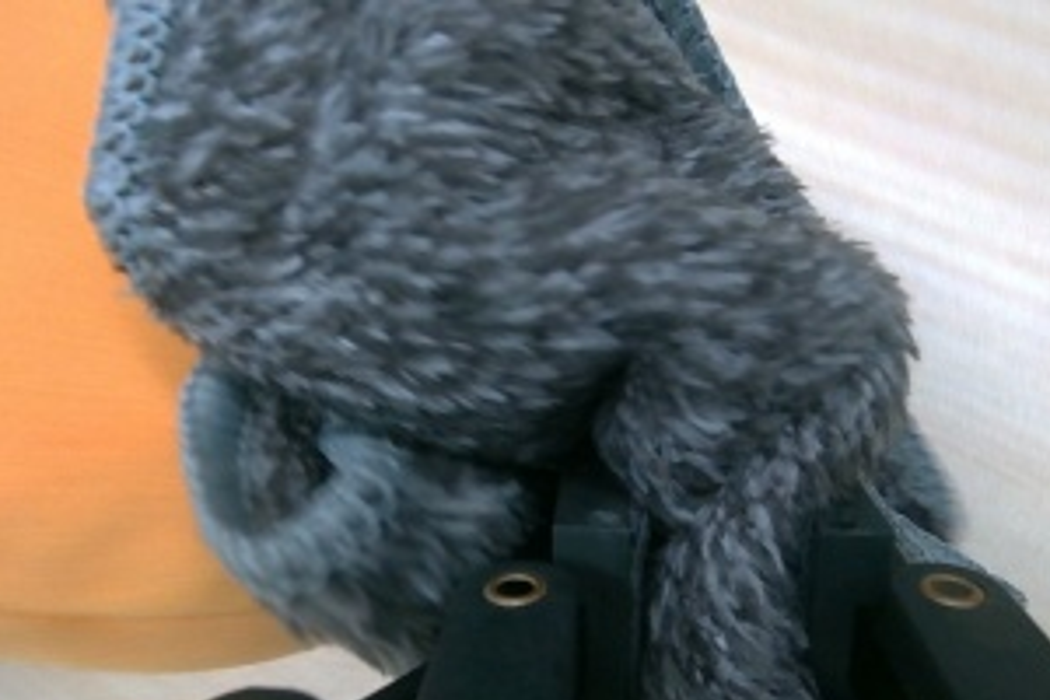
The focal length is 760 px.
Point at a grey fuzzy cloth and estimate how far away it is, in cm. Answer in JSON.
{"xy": [470, 232], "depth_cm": 7.4}
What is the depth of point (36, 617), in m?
0.143
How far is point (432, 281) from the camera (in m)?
0.074
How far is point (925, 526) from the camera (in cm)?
11.3
